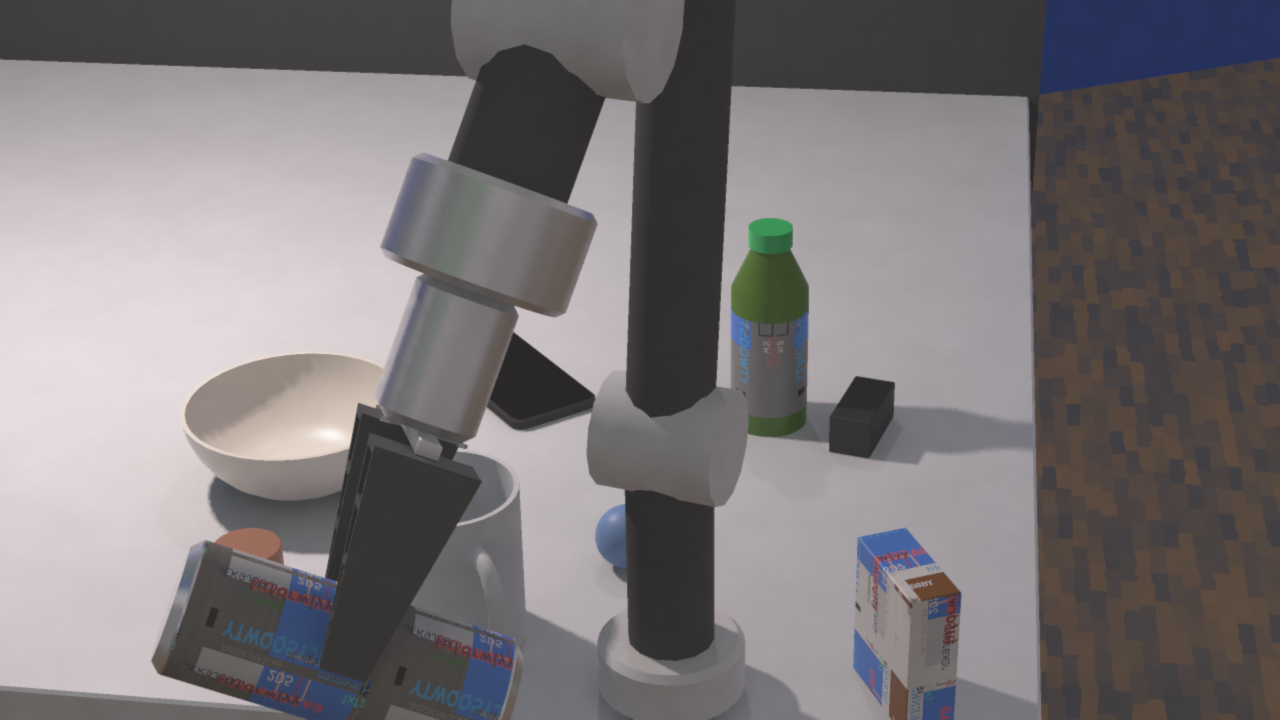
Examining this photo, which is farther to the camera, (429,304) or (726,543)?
(726,543)

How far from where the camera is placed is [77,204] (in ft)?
6.144

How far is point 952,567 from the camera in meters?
1.343

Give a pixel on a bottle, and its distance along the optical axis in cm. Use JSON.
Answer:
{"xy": [770, 331], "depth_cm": 145.4}

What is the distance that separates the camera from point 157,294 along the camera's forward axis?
1710 millimetres

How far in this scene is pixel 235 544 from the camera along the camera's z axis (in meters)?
1.321

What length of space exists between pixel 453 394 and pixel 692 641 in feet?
1.421

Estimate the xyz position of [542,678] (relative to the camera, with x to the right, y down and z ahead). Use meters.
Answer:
(-0.056, 0.184, 1.248)

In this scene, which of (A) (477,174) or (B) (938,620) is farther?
(B) (938,620)

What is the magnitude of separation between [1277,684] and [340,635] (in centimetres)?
196.2

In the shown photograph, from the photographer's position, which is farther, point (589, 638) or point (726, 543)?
point (726, 543)

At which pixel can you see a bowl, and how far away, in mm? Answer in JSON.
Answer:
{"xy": [280, 421], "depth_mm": 1494}

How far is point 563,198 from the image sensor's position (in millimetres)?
814

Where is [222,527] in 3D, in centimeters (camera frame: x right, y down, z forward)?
(-27.0, 10.8, 140.0)

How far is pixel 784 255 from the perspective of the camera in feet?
4.743

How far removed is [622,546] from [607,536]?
0.45 inches

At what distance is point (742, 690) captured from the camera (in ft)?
4.021

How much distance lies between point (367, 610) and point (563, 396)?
745 mm

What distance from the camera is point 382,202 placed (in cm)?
186.5
